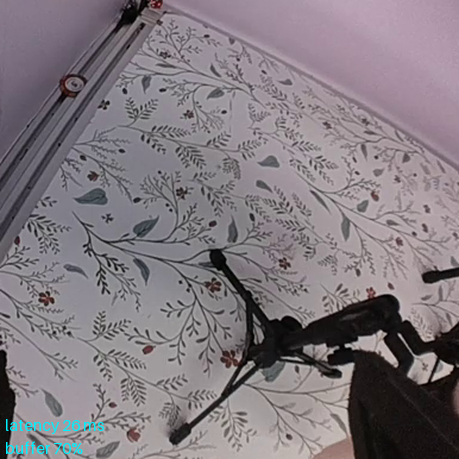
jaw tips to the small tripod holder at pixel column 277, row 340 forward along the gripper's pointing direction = 15.1 cm
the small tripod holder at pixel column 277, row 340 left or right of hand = Right
